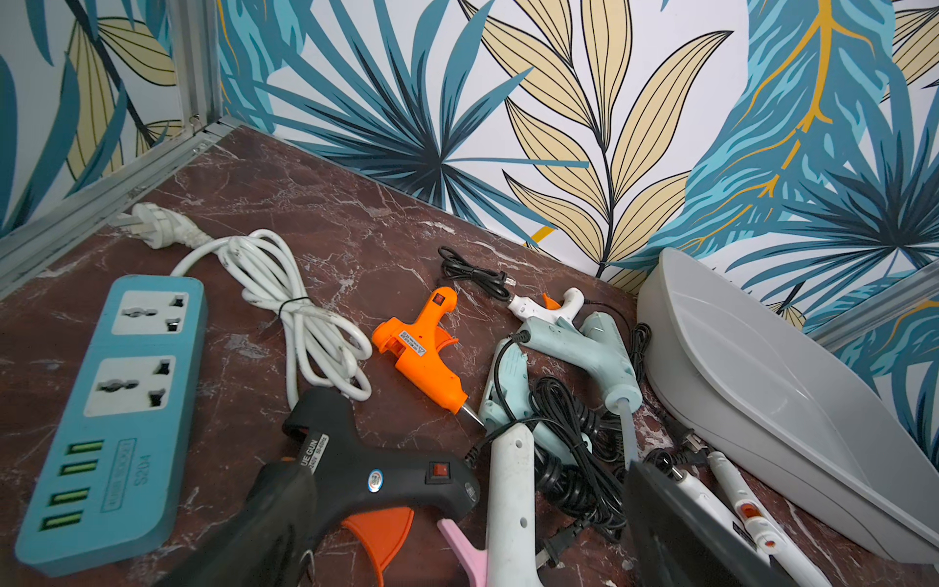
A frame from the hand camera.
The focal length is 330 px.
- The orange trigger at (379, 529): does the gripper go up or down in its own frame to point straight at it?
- In the gripper's own frame, the vertical direction toward the orange trigger at (379, 529) is down.
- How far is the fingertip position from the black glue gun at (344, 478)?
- The black glue gun at (344, 478) is located 5.7 inches from the end effector's fingertips.
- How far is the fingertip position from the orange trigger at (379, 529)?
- The orange trigger at (379, 529) is located 6.2 inches from the end effector's fingertips.
